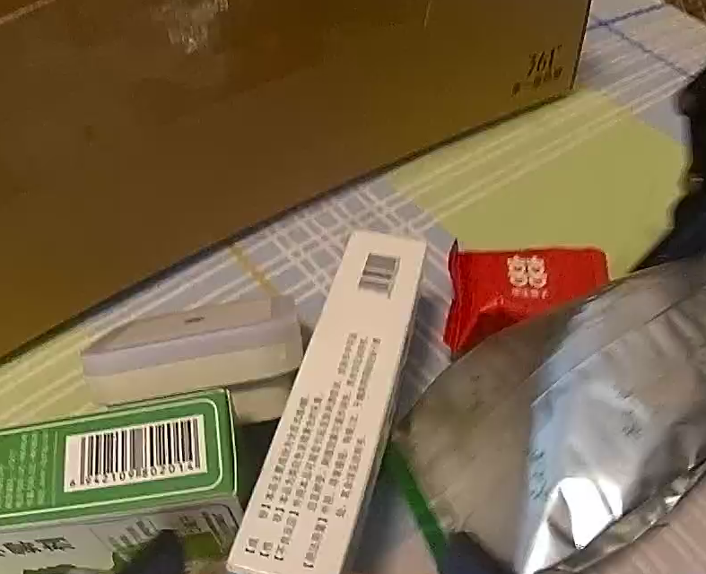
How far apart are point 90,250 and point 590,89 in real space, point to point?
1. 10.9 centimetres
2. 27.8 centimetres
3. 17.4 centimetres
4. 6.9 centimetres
2.
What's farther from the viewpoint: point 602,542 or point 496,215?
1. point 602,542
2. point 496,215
2.
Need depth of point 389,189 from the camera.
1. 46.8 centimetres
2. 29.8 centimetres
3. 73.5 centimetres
2.
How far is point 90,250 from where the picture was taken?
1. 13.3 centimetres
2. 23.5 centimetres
2.
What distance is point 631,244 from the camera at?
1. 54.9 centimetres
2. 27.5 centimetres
2.
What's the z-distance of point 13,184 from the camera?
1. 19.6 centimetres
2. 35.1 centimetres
1.
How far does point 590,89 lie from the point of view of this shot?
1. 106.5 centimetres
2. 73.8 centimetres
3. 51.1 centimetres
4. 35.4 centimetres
4.
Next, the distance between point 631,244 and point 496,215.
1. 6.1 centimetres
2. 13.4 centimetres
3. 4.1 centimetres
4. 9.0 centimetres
1.
